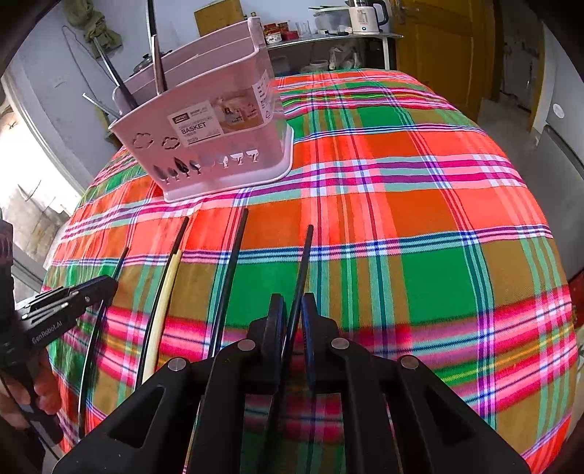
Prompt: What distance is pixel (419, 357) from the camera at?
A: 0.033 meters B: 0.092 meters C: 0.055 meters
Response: B

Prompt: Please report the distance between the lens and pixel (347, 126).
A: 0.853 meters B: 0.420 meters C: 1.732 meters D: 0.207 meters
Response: D

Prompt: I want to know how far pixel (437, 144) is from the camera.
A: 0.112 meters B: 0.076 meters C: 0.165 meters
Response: C

